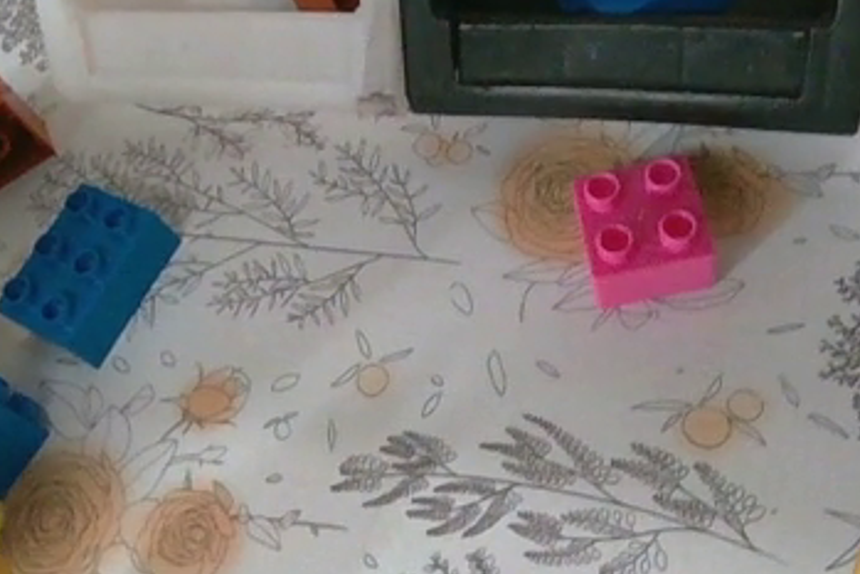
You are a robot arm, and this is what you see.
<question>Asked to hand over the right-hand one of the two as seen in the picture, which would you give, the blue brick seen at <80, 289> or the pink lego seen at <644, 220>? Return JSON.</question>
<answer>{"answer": "the pink lego"}</answer>
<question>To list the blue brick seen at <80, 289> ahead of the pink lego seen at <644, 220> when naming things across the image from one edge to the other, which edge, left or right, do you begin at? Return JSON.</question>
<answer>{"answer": "left"}</answer>
